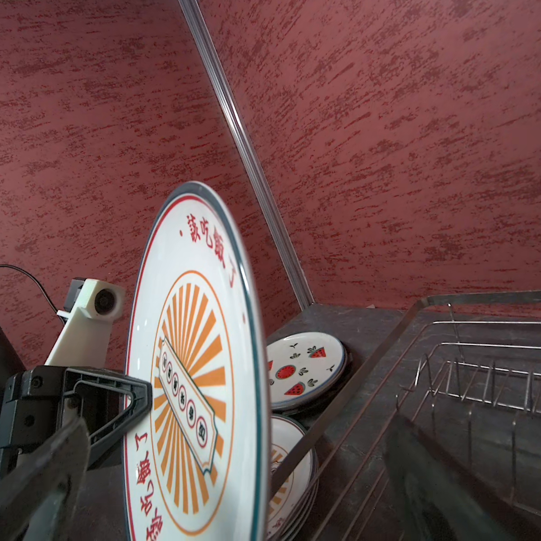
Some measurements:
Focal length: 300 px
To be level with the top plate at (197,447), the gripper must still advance 2.0cm.
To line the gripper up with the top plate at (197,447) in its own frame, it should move 1.4cm to the left and 3.6cm down.
